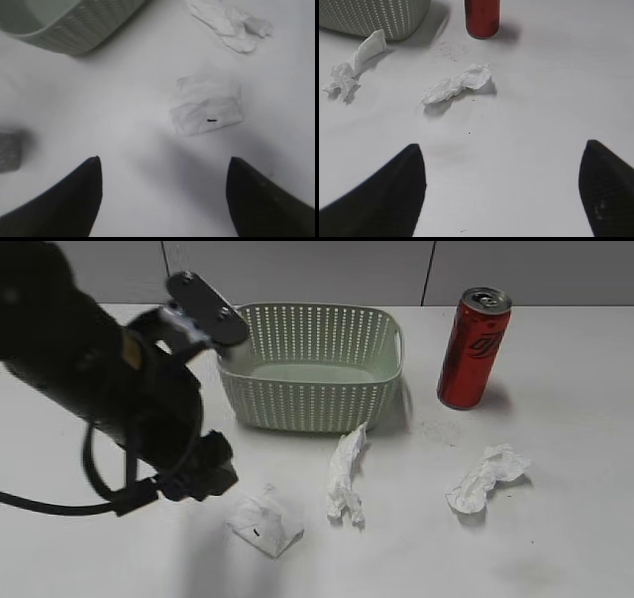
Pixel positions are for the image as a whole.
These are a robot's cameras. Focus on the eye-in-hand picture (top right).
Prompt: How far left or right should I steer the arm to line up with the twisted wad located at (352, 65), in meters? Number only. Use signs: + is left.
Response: 0.212

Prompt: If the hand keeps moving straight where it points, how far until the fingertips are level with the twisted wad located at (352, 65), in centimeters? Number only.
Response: 32.6

